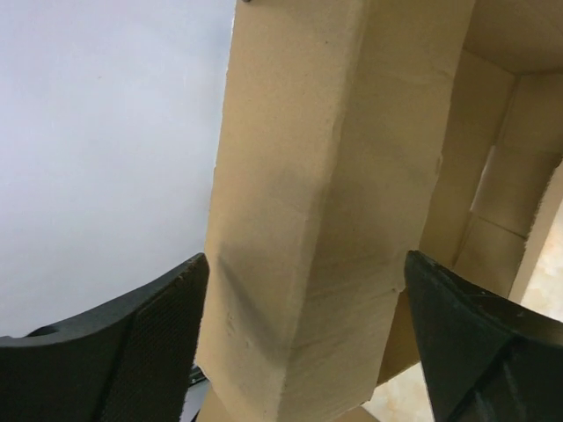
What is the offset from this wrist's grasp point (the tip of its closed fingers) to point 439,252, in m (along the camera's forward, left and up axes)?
(0.179, -0.130, -0.018)

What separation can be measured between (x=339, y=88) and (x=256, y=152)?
4.2cm

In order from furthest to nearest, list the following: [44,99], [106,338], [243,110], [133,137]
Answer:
[133,137] > [44,99] > [243,110] > [106,338]

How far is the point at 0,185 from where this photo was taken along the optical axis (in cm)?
47.7

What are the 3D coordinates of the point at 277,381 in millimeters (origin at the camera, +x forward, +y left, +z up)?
(130, 1, -59)

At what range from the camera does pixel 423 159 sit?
0.132 m

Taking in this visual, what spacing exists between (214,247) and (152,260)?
518 millimetres

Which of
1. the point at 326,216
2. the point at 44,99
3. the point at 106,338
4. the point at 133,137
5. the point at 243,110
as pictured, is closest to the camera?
the point at 106,338

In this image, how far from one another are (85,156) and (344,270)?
0.495 m

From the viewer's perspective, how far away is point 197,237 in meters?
0.681

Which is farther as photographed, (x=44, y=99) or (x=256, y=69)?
(x=44, y=99)

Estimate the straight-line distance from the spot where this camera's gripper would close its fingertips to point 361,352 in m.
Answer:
0.043

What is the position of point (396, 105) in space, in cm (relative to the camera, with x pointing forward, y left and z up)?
(11.4, -3.5, 3.2)

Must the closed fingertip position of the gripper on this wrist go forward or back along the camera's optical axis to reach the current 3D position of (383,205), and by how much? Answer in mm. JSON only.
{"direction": "back", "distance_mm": 22}

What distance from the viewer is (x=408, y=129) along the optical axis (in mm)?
122

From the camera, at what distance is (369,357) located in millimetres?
154

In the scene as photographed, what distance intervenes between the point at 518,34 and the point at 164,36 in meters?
0.461

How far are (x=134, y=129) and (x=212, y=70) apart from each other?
0.148 metres

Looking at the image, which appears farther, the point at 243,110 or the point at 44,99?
the point at 44,99

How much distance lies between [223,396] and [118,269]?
50.4 cm

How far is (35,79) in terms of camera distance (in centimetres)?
46.1

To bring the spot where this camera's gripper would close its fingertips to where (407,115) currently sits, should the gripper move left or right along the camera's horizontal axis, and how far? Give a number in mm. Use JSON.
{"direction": "right", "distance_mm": 30}

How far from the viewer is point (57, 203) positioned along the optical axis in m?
0.523

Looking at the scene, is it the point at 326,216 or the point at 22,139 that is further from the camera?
the point at 22,139

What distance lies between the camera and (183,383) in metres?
0.121

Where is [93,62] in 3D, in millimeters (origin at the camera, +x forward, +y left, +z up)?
(491, 235, 186)

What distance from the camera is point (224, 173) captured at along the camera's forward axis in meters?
0.152
